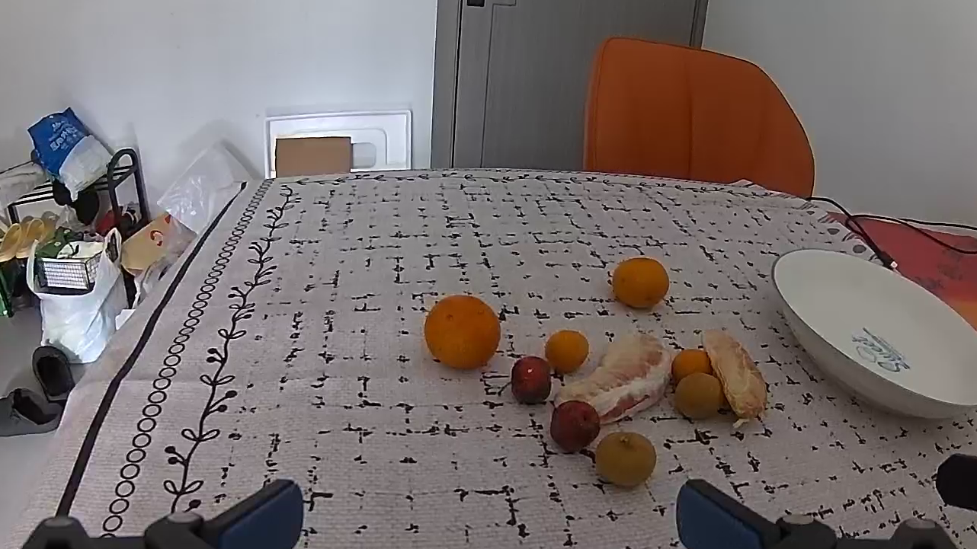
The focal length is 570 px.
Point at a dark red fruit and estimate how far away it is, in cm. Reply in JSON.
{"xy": [530, 375], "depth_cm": 29.0}
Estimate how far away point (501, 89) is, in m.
1.65
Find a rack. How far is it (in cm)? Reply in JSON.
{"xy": [123, 166], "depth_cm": 148.5}
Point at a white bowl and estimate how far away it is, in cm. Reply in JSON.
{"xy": [885, 338], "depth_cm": 37.6}
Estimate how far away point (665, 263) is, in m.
0.44
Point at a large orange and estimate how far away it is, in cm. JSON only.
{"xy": [462, 327], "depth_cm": 30.2}
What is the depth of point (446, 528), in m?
0.23
